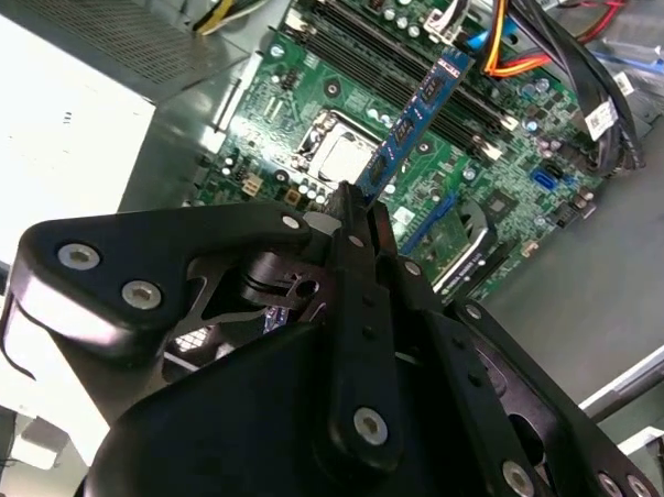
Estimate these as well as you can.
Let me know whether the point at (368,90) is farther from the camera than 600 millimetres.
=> nope
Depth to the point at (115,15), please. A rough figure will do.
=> 213 millimetres
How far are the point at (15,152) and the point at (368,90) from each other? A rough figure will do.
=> 202 millimetres
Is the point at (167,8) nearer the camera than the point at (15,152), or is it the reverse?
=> the point at (15,152)
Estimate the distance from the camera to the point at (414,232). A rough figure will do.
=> 339 millimetres
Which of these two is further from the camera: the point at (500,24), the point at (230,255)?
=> the point at (500,24)
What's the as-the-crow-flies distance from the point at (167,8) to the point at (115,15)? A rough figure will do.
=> 78 millimetres
